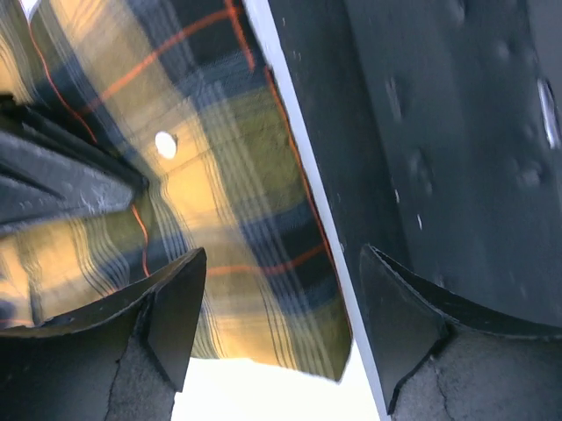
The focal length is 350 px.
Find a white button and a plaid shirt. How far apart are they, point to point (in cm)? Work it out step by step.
White button: pixel (167, 145), depth ~ 17.3 cm
Plaid shirt: pixel (129, 70), depth ~ 16.3 cm
Gap in the image plane ~ 3.7 cm
Depth gap = 17.3 - 16.3 = 1.0 cm
Distance = sqrt(gap in the image plane**2 + depth gap**2) = sqrt(3.7**2 + 1.0**2) = 3.8 cm
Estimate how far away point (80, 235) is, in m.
0.227
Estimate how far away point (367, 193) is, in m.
0.164
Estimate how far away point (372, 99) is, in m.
0.147
